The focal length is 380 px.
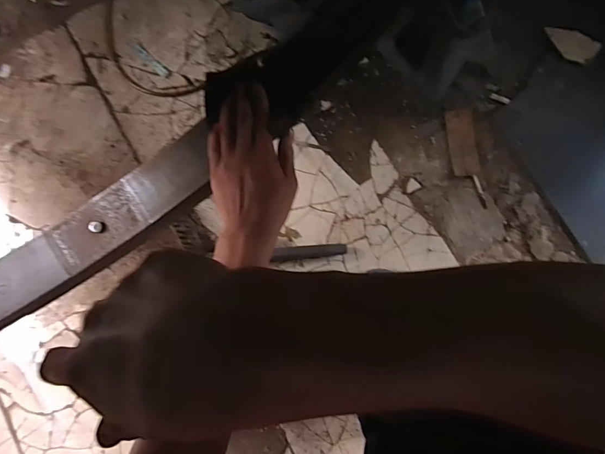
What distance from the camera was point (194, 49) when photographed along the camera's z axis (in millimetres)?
709

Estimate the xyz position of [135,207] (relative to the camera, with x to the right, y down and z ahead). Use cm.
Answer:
(-18.9, -2.2, 43.4)

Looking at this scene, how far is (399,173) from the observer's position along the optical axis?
2.225 feet

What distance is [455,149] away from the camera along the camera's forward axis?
66.4cm

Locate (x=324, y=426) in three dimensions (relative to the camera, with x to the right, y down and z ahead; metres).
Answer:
(0.037, 0.325, 0.607)

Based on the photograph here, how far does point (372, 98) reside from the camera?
704 mm

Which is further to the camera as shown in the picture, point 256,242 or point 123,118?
point 123,118

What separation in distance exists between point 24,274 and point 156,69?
1.481 feet

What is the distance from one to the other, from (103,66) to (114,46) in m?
0.042

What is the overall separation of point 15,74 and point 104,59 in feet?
0.553

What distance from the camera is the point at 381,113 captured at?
700 millimetres

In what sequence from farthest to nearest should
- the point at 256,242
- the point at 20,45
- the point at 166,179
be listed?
1. the point at 20,45
2. the point at 166,179
3. the point at 256,242

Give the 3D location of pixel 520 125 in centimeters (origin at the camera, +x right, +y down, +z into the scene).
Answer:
(39.0, -18.1, 67.3)

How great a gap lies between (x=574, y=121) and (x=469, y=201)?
24.1 centimetres

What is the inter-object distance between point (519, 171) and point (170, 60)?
659 millimetres

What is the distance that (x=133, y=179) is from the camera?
17.27 inches

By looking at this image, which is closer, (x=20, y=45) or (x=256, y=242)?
(x=256, y=242)

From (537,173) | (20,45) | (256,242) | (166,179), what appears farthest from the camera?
(20,45)

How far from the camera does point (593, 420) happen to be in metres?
0.218

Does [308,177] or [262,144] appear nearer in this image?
[262,144]

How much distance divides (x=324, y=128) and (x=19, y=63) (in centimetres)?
58.0

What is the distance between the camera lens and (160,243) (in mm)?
679

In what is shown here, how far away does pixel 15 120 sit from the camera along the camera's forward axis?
714 mm
